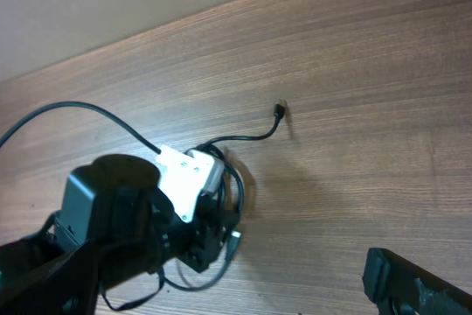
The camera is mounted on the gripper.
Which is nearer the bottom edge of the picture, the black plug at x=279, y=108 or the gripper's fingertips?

The gripper's fingertips.

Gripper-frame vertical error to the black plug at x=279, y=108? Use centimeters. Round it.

4 centimeters down.

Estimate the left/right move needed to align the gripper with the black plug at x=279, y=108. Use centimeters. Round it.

6 centimeters to the right.

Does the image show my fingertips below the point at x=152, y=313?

No.

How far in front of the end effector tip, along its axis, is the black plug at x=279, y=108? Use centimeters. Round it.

34 centimeters.

